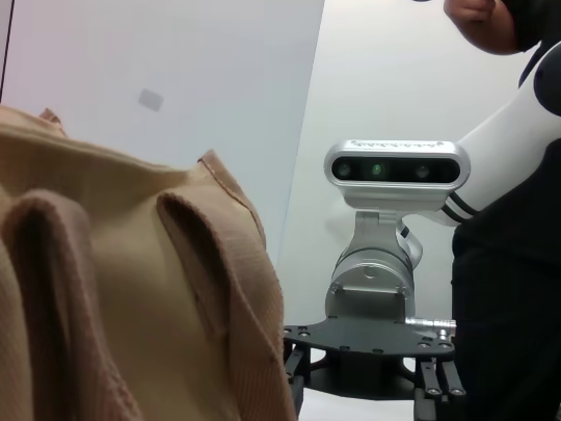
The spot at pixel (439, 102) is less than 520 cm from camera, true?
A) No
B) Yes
B
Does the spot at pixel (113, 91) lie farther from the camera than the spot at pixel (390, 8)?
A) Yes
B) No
B
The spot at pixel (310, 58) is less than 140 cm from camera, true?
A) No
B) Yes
B
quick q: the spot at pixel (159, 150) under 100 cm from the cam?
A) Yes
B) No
A
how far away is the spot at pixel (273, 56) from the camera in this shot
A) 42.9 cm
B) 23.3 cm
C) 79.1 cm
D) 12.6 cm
C
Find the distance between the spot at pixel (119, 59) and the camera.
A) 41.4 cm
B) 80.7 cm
B
